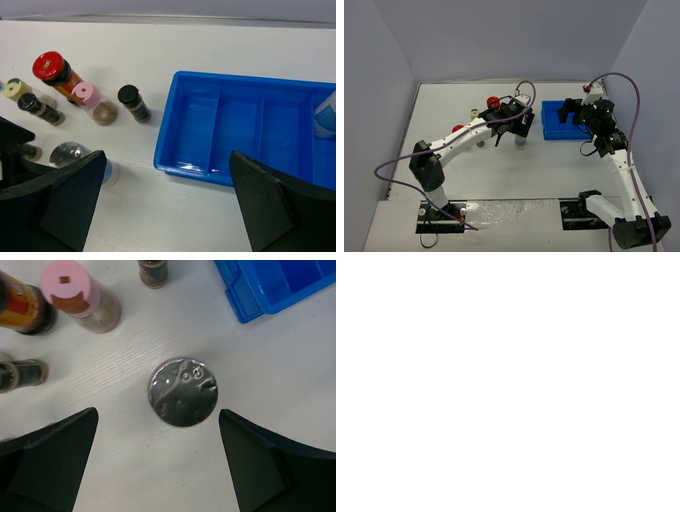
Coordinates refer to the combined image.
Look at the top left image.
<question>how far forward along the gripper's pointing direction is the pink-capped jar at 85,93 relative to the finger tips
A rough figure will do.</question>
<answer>roughly 0.23 meters</answer>
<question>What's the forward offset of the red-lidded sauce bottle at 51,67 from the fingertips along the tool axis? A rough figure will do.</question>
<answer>roughly 0.27 meters</answer>
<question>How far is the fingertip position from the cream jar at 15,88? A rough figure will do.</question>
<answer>roughly 0.45 meters</answer>
